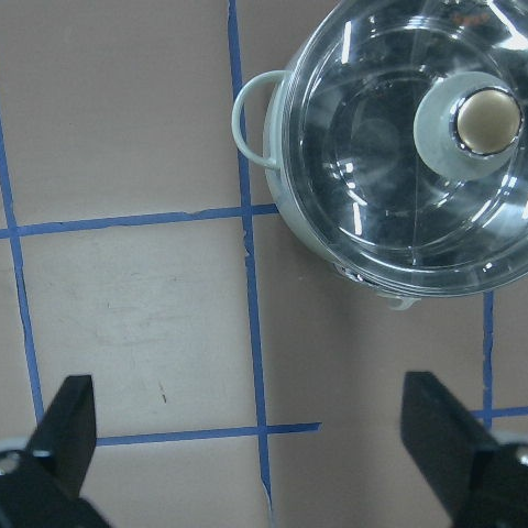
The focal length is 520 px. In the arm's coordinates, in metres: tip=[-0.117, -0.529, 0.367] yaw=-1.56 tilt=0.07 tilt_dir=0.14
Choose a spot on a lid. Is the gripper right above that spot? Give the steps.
Lid: pixel (417, 120)
Where the gripper would land: (233, 249)
Error right in the image ≈ 0.120 m
Error up in the image ≈ 0.104 m
Image right, in the arm's axes = (cos(yaw), sin(yaw)) = (cos(-1.56), sin(-1.56)) = (0.011, -1.000)
Image up, in the arm's axes = (-sin(yaw), cos(yaw)) = (1.000, 0.011)
Move = error right × image right + error up × image up = 0.120 × (0.011, -1.000) + 0.104 × (1.000, 0.011) = (0.105, -0.119) m
Goal = tip + move = (-0.117, -0.529) + (0.105, -0.119) = (-0.012, -0.648) m
Length of the move = √(0.105² + (-0.119)²) = 0.159 m
Lined up (within 0.02 m)? 0.159 ≥ 0.02, so no
